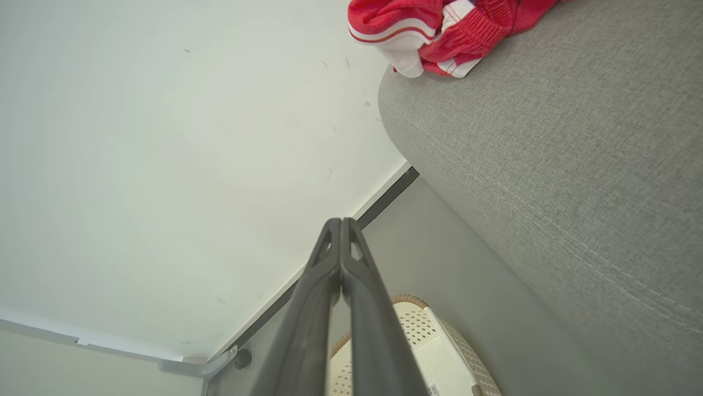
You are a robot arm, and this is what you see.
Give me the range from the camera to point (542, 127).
18.0 centimetres

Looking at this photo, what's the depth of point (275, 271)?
84.7 centimetres

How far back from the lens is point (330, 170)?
67.7 centimetres

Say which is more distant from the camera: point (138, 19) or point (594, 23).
point (138, 19)

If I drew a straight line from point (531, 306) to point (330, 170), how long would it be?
50.5 centimetres

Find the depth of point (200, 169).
61.0 centimetres

